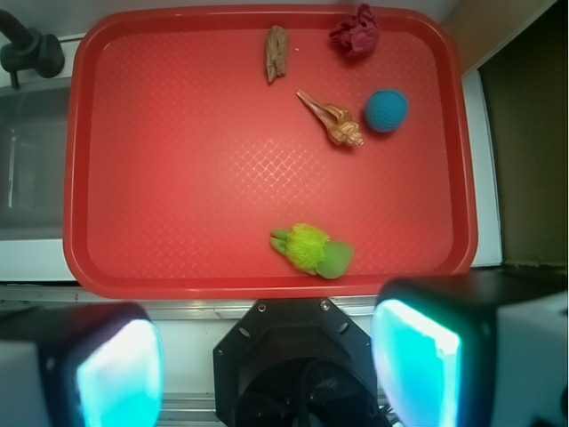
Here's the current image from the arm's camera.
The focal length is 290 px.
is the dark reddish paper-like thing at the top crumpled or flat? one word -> crumpled
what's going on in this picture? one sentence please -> a robot gripper's camera looks down at a red tray holding a few small things, including a blue ball, a spiral shell, a brown piece that looks like wood, a crumpled dark red wad and a bright green toy-like object.
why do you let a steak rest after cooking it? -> so it keeps its juices
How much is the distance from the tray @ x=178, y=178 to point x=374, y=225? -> 20.0 centimeters.
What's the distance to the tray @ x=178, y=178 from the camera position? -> 29.1 centimeters.
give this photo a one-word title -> assortment
